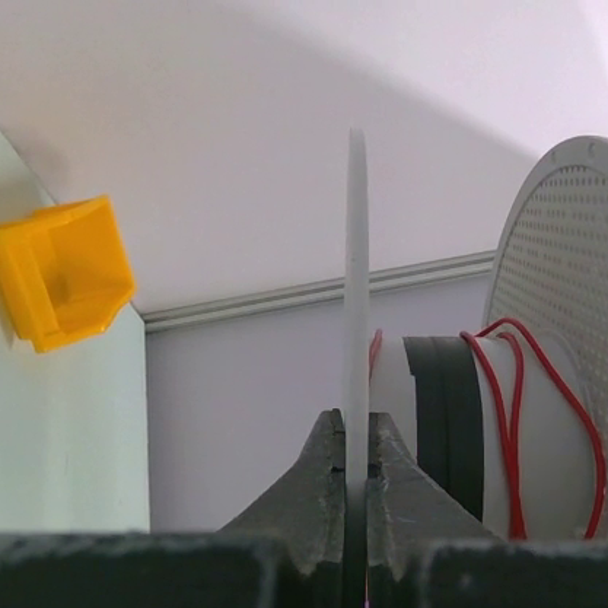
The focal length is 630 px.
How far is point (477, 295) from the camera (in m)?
1.050
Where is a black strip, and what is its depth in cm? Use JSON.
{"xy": [462, 397], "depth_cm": 17.7}
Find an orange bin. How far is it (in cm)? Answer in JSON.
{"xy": [54, 251], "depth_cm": 70.6}
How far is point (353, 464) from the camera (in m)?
0.103
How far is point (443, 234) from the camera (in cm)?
100.1
